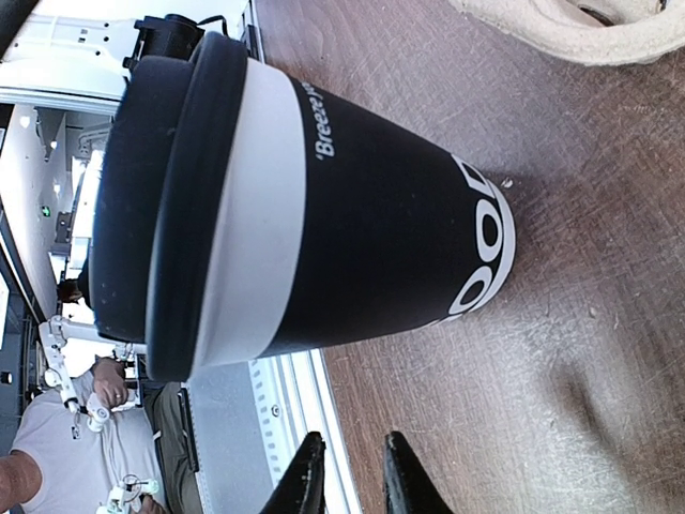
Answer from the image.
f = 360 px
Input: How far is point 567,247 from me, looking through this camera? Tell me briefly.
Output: Along the camera's viewing axis, point 567,247 is 10.7 cm out.
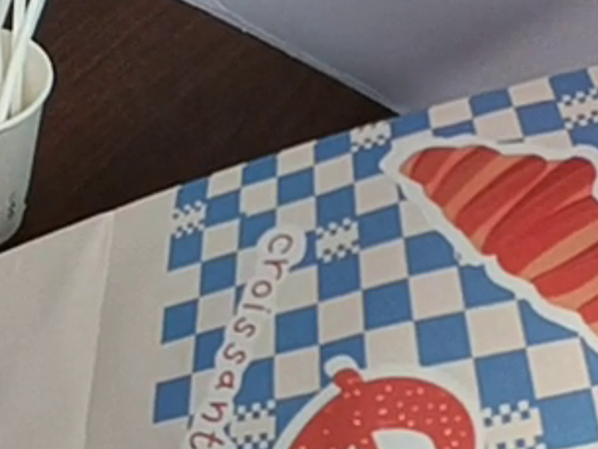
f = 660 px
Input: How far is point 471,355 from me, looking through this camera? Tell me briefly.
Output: Along the camera's viewing axis, point 471,355 is 13.6 cm out.
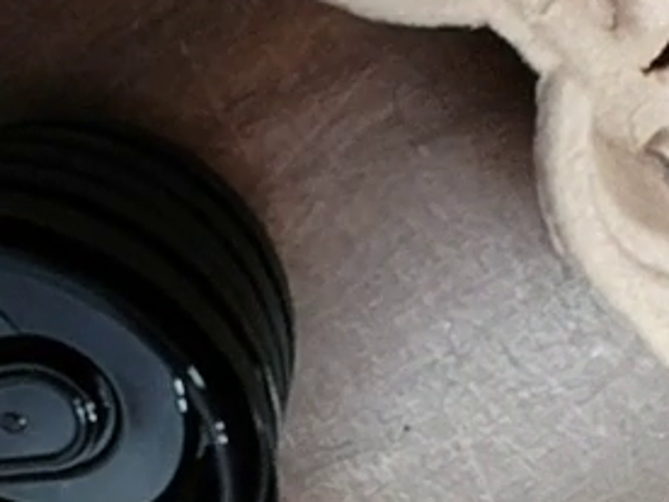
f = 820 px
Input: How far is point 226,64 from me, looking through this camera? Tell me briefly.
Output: Along the camera's viewing axis, point 226,64 is 16.4 cm out.
